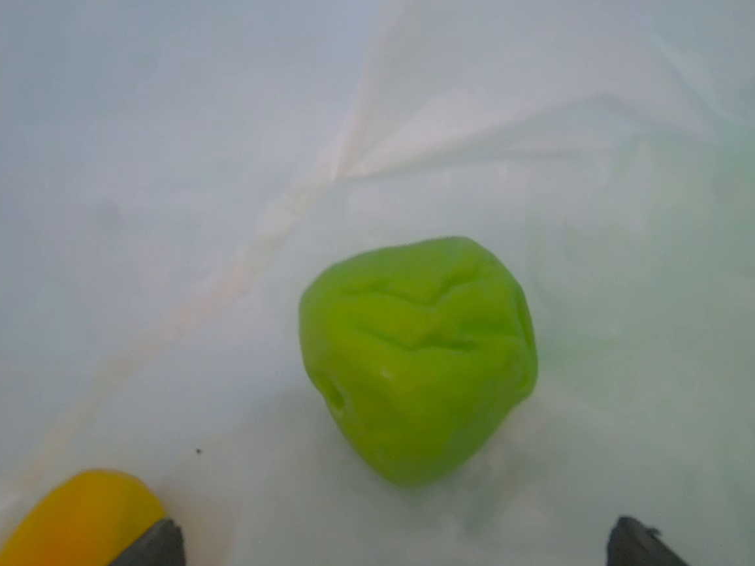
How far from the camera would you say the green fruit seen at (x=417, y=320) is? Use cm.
That's 12.3 cm.
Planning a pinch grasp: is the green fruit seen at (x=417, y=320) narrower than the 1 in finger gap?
No
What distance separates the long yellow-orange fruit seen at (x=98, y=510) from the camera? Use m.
The camera is 0.149 m from the long yellow-orange fruit seen at (x=98, y=510).
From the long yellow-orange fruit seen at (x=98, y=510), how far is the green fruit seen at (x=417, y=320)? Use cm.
Best guess: 12.7 cm.
